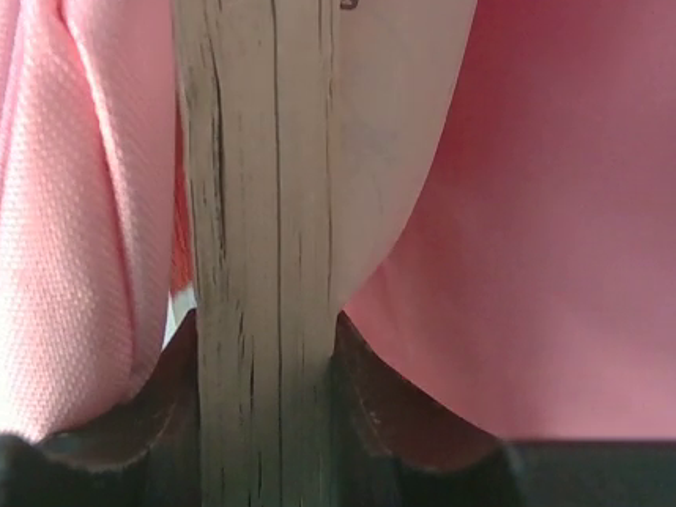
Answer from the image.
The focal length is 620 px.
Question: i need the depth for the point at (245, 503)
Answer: Roughly 11.1 cm from the viewpoint.

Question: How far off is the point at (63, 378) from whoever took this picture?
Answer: I'd estimate 8.2 cm.

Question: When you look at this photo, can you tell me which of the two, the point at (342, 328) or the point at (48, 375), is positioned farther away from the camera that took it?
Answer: It's the point at (342, 328).

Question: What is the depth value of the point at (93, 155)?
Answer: 8.0 cm.

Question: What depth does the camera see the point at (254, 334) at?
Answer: About 10.6 cm.

